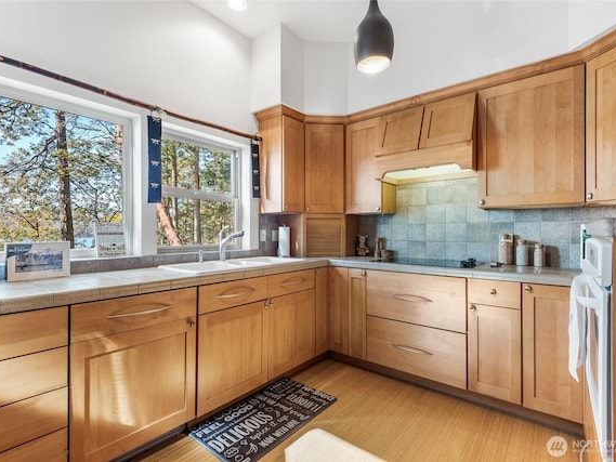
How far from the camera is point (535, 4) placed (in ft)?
6.77

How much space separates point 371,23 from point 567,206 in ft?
6.08

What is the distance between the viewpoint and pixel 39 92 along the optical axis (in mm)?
1722

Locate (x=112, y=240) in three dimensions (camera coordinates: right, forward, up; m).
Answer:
(-1.30, 2.00, -0.06)

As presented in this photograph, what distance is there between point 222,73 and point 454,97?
191 centimetres

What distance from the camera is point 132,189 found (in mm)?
2162

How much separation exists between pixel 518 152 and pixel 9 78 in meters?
3.07

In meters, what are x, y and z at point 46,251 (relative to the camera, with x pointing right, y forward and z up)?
(-1.43, 1.65, -0.11)

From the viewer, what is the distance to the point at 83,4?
1824mm

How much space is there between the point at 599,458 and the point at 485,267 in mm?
1307

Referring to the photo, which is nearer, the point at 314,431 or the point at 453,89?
the point at 314,431

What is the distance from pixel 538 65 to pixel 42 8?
301 centimetres

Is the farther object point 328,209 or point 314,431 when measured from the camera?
point 328,209

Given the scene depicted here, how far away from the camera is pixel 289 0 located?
8.11 ft

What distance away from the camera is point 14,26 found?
157cm

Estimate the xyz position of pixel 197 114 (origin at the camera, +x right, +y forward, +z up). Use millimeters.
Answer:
(-887, 2447, 937)

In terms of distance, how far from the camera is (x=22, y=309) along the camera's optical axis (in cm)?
115

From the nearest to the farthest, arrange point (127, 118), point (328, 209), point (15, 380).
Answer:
point (15, 380) → point (127, 118) → point (328, 209)

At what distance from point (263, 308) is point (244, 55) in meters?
2.30

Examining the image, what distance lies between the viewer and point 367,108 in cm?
282

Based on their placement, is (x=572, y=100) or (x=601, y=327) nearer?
(x=601, y=327)

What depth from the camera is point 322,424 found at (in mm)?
1868

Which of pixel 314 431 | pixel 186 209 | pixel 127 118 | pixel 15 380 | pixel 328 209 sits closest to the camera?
pixel 15 380
